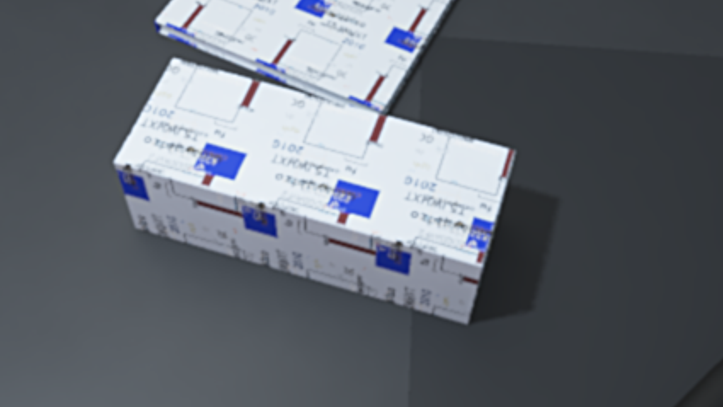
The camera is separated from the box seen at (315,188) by 0.52 metres.
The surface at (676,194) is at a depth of 0.61 metres.
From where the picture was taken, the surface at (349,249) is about 0.53 metres away.
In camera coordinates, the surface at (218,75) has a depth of 0.56 metres.
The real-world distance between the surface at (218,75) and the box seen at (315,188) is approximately 0.10 metres.
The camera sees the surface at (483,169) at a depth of 0.53 metres.
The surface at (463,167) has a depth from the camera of 0.53 metres.
